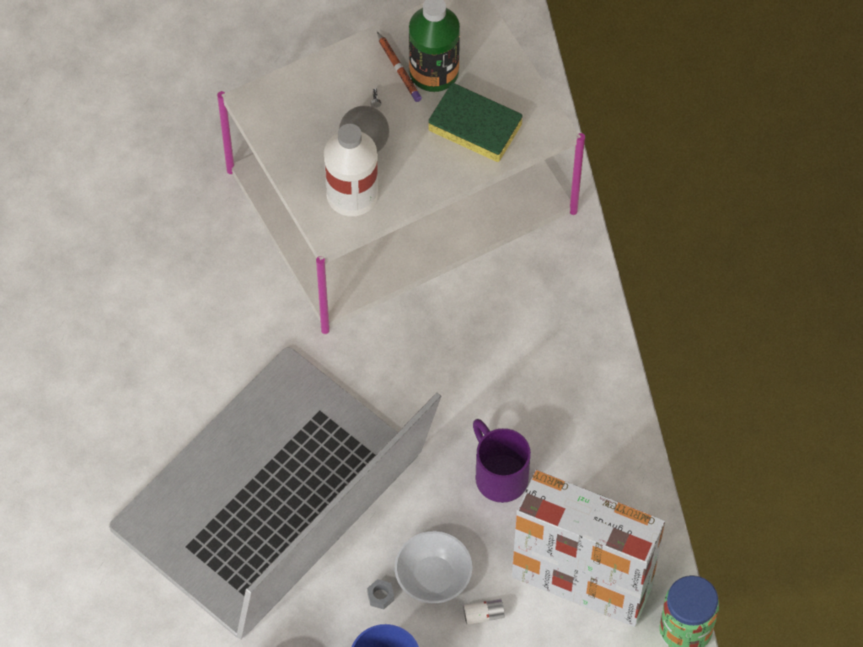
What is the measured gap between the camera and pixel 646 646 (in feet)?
11.772

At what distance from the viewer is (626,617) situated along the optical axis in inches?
141.10

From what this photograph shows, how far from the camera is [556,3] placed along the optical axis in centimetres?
501.4

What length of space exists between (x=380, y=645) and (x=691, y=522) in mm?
1125

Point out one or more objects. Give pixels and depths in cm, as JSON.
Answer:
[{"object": "battery", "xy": [484, 611], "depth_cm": 358.3}, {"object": "sponge", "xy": [475, 122], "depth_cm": 368.4}]

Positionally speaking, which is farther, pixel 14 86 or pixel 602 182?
pixel 602 182

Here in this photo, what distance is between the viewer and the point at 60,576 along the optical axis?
142.95 inches

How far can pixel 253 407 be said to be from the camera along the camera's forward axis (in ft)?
12.239

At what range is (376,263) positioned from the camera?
3827 millimetres

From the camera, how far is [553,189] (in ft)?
12.732

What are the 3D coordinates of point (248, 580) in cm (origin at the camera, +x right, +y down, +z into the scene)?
(-23.9, 33.4, 361.6)

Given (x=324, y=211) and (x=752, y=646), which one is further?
(x=752, y=646)

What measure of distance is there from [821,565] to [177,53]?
4.495 feet

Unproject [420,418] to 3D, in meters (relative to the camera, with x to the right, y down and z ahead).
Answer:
(-0.014, 0.119, 3.489)

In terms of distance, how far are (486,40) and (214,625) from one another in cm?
87.3

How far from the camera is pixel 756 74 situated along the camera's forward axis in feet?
16.226

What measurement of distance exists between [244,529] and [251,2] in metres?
0.837

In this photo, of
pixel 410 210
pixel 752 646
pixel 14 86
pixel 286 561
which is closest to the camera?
pixel 286 561
